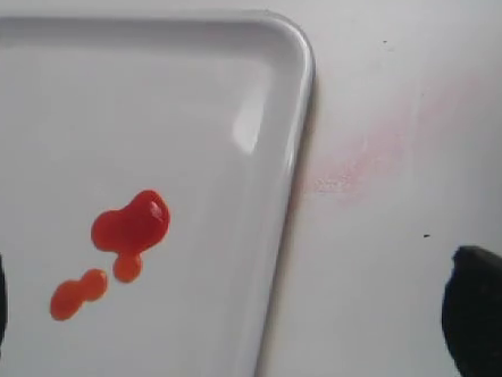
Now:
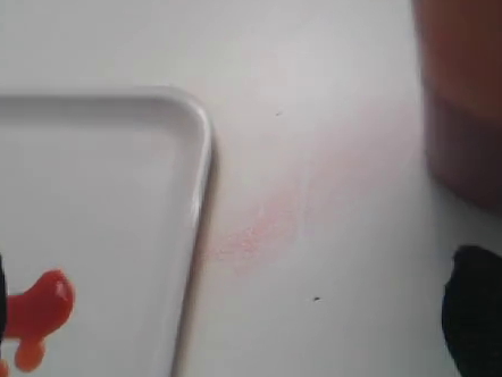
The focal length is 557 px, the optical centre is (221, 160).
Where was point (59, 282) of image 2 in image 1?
[154, 202]
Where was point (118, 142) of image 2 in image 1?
[214, 67]
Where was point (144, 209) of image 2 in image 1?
[240, 136]
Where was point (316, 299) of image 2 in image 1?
[425, 236]
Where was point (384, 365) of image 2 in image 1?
hidden
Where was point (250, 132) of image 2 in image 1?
[355, 60]
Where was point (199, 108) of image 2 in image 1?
[301, 33]
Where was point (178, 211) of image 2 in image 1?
[277, 139]
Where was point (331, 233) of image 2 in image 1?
[442, 168]
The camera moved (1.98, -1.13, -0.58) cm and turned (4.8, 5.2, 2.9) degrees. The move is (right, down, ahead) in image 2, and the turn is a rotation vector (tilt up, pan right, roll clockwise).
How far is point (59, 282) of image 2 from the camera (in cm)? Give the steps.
Match in image 1: (154, 202)
Lens distortion: small
With the camera's turn undone = (154, 202) rotated by (-4.8, -5.2, -2.9) degrees = (105, 255)
Disparity in x = 105 - 59 = 46 px
Pixels from centre = 105 - 221 = -116 px
Depth = (focal length × move right - pixels from centre × move ahead) / disparity = (557 × 1.98 - (-116) × (-0.58)) / 46 = (1102.86 - 67.28) / 46 = 1035.58 / 46 = 22.5 cm
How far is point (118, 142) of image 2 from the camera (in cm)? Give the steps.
Match in image 1: (214, 67)
Lens distortion: small
With the camera's turn undone = (214, 67) rotated by (-4.8, -5.2, -2.9) degrees = (160, 116)
Disparity in x = 160 - 118 = 42 px
Pixels from centre = 160 - 221 = -61 px
Depth = (focal length × move right - pixels from centre × move ahead) / disparity = (557 × 1.98 - (-61) × (-0.58)) / 42 = (1102.86 - 35.38) / 42 = 1067.48 / 42 = 25.4 cm
